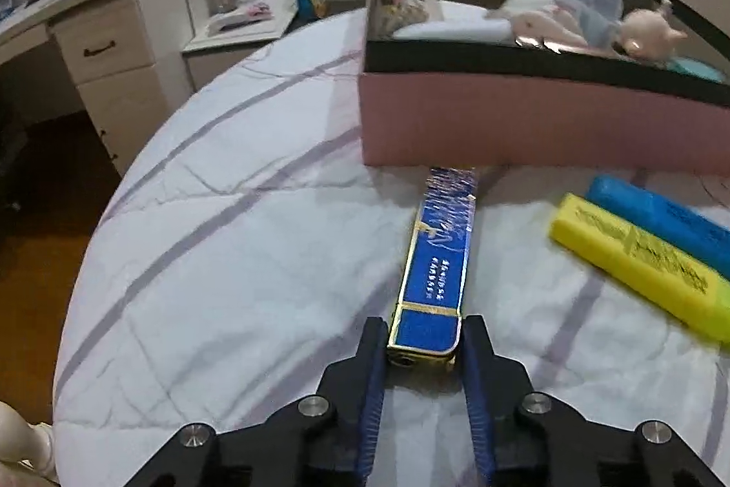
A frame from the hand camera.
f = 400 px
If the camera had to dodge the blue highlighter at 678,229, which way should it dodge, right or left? left
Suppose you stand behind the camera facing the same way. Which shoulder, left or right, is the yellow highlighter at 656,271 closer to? right
